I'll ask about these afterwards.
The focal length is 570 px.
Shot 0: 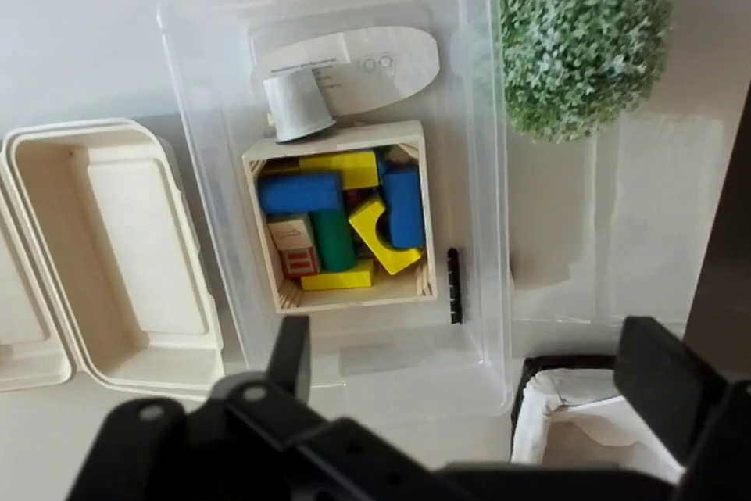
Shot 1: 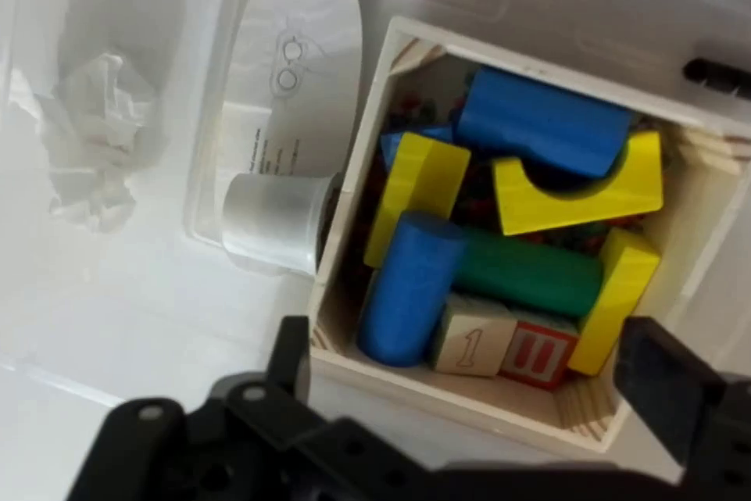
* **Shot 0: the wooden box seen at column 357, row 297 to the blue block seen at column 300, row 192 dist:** 10.1 cm
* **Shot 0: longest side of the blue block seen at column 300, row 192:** 6.2 cm
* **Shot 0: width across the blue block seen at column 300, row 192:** 2.9 cm
